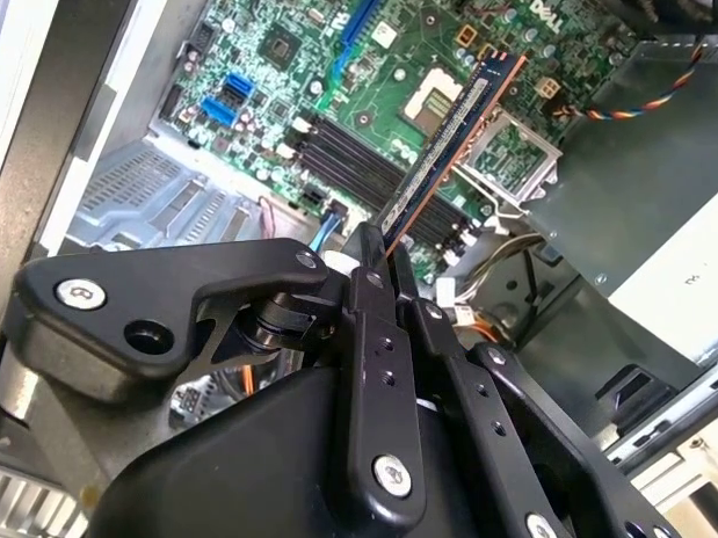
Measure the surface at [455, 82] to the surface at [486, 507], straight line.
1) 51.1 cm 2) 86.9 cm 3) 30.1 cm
3
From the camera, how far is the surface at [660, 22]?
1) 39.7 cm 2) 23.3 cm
2
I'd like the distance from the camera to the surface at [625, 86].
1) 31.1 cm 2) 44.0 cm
1
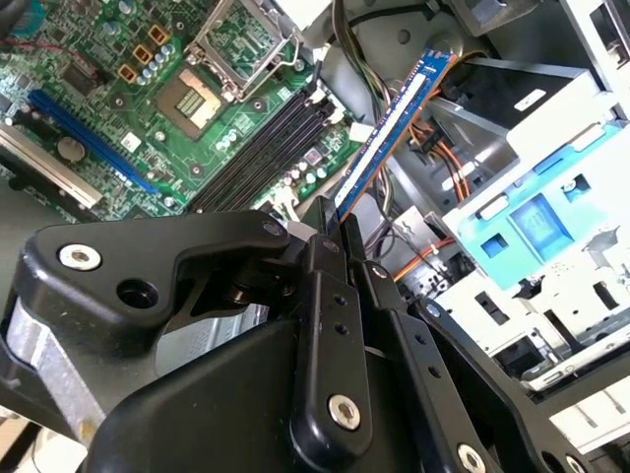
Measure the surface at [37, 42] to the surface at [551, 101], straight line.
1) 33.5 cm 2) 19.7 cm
1
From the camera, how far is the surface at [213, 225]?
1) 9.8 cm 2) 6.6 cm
1
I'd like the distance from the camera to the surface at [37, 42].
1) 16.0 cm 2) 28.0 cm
2
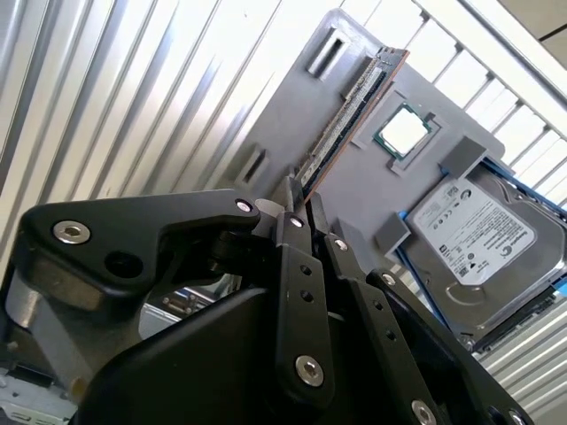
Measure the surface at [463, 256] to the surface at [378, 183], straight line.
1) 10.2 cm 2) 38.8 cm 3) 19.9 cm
1
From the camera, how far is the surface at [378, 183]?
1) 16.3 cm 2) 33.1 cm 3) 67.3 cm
2
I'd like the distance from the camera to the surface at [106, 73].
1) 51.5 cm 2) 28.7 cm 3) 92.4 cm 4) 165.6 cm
2
